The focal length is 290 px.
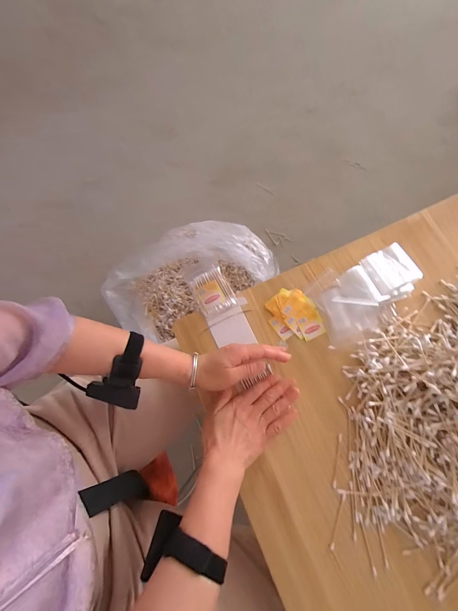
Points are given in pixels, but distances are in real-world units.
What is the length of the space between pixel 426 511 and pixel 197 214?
135.4 centimetres

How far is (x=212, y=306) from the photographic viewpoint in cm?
48.0

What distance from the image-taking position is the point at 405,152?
123.9 cm

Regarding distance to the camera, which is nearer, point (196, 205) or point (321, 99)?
point (321, 99)

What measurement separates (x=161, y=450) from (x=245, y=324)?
245 mm

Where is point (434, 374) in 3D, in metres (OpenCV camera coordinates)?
(0.271, 0.092, 0.385)

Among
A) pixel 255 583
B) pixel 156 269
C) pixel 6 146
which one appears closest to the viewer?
pixel 255 583

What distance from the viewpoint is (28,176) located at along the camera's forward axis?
1370 millimetres

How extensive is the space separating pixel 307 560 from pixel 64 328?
0.430 metres

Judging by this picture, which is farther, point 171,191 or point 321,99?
point 171,191

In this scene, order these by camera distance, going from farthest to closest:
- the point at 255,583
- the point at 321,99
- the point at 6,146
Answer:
the point at 6,146, the point at 321,99, the point at 255,583

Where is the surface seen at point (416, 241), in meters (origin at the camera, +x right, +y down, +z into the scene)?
(0.337, -0.116, 0.525)

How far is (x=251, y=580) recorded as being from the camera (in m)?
0.414

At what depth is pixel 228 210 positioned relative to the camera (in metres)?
1.407

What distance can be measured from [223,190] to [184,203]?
202mm

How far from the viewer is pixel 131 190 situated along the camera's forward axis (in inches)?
55.00

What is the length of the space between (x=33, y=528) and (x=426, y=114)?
5.437 feet

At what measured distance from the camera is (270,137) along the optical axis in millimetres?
1236

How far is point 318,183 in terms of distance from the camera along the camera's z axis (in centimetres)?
134.7

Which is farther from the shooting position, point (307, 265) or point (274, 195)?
point (274, 195)

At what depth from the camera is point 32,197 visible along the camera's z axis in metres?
1.405

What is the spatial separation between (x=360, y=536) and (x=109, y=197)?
60.07 inches

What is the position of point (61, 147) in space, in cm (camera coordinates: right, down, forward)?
(-73.5, -69.5, 128.7)
